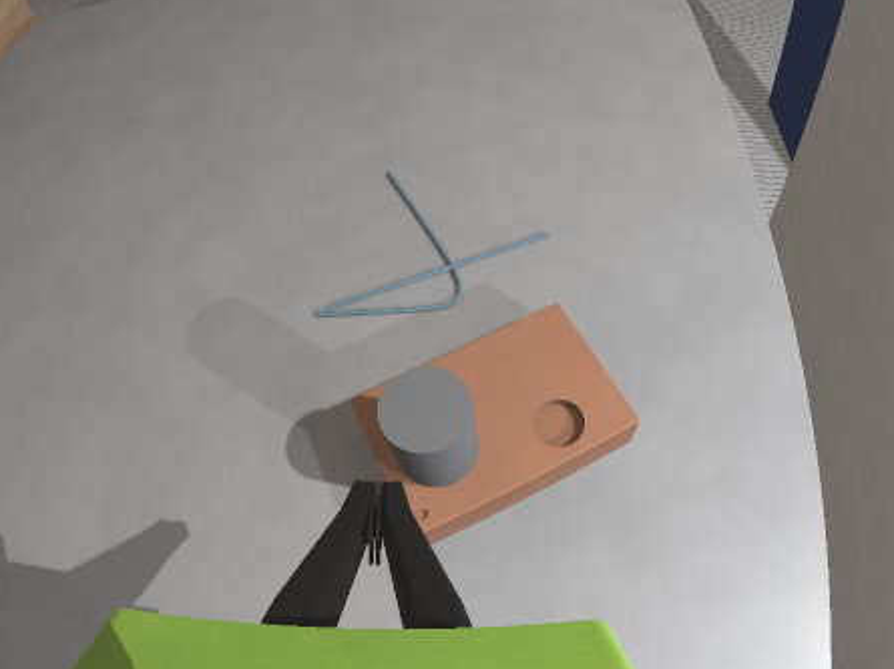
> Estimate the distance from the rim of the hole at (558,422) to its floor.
about 0.7 cm
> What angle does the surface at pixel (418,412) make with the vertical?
about 90 degrees
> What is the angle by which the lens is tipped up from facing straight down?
about 32 degrees
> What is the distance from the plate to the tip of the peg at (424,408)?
about 5.2 cm
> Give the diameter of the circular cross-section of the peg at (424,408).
about 4.5 cm
